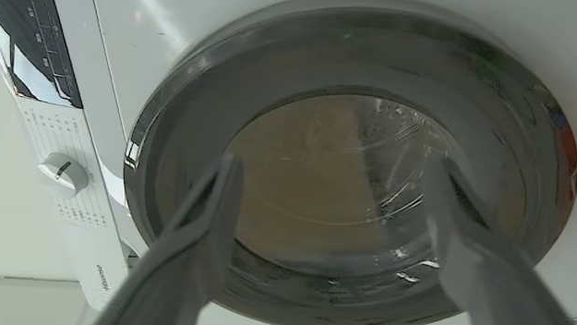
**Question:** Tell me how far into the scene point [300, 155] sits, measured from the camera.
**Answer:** approx. 54.0 centimeters

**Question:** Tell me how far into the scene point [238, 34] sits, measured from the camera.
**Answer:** approx. 37.2 centimeters

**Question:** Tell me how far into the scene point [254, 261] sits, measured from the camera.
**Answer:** approx. 61.8 centimeters

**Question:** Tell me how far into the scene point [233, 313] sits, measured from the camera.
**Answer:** approx. 66.8 centimeters

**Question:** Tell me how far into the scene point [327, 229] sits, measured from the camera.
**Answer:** approx. 62.6 centimeters

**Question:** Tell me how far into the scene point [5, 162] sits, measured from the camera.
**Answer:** approx. 138.7 centimeters

